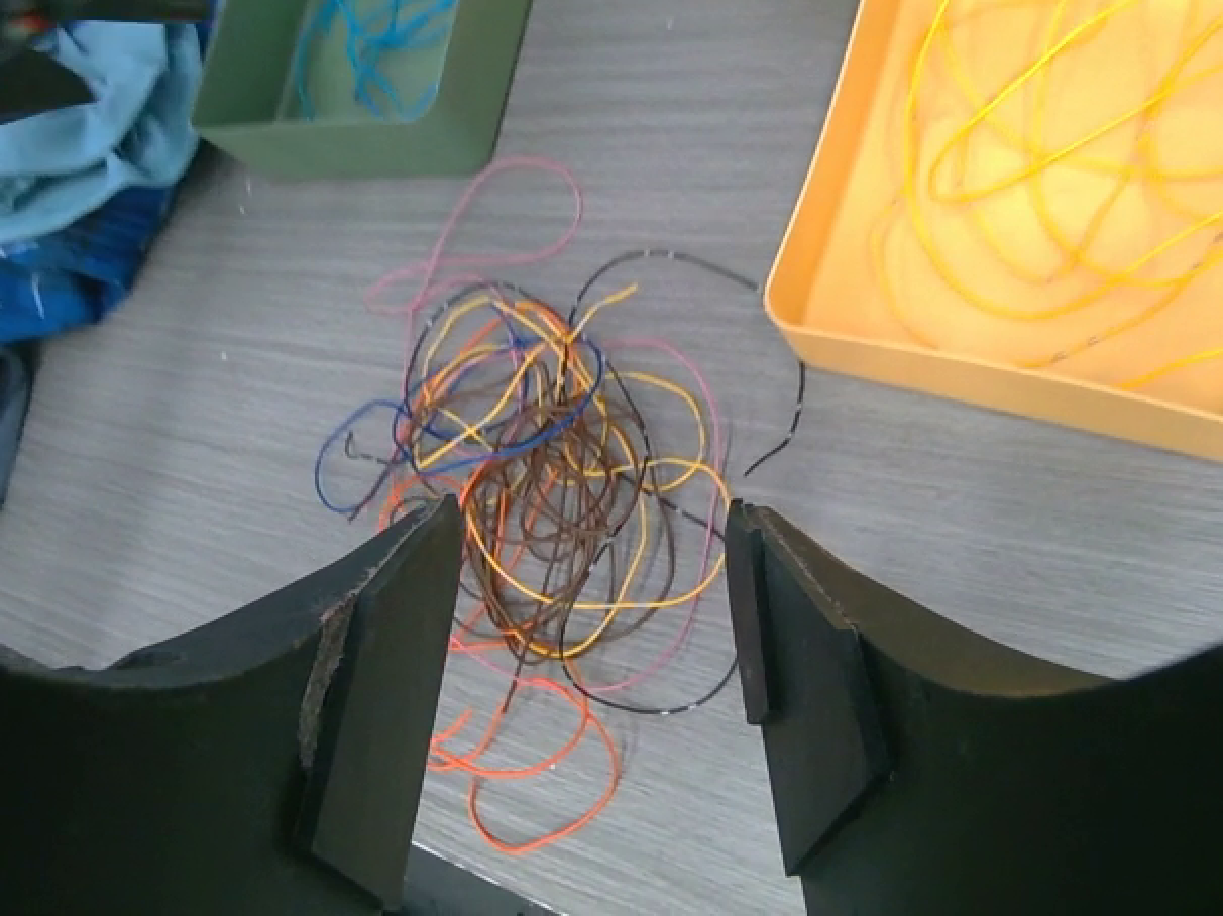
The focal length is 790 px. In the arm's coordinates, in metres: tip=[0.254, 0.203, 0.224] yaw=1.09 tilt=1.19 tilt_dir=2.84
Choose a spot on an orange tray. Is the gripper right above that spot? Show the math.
Orange tray: pixel (828, 299)
Going straight down, the gripper lands at: (801, 600)
Error right in the image ≈ 0.022 m
Error up in the image ≈ 0.131 m
Image right, in the arm's axes = (cos(yaw), sin(yaw)) = (cos(1.09), sin(1.09)) = (0.462, 0.887)
Image up, in the arm's axes = (-sin(yaw), cos(yaw)) = (-0.887, 0.462)
Move = error right · image right + error up · image up = 0.022 · (0.462, 0.887) + 0.131 · (-0.887, 0.462) = (-0.106, 0.080) m
Goal = tip + move = (0.254, 0.203) + (-0.106, 0.080) = (0.148, 0.283) m
Distance to move = √((-0.106)² + 0.080²) = 0.133 m
Lined up (within 0.02 m)? 0.133 ≥ 0.02, so no
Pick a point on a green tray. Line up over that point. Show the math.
Green tray: pixel (315, 148)
Going straight down, the gripper lands at: (801, 600)
Error right in the image ≈ -0.249 m
Error up in the image ≈ 0.256 m
Image right, in the arm's axes = (cos(yaw), sin(yaw)) = (cos(1.09), sin(1.09)) = (0.462, 0.887)
Image up, in the arm's axes = (-sin(yaw), cos(yaw)) = (-0.887, 0.462)
Move = error right · image right + error up · image up = -0.249 · (0.462, 0.887) + 0.256 · (-0.887, 0.462) = (-0.342, -0.103) m
Goal = tip + move = (0.254, 0.203) + (-0.342, -0.103) = (-0.088, 0.100) m
Distance to move = √((-0.342)² + (-0.103)²) = 0.357 m
Lined up to begin with (within 0.02 m)? 0.357 ≥ 0.02, so no
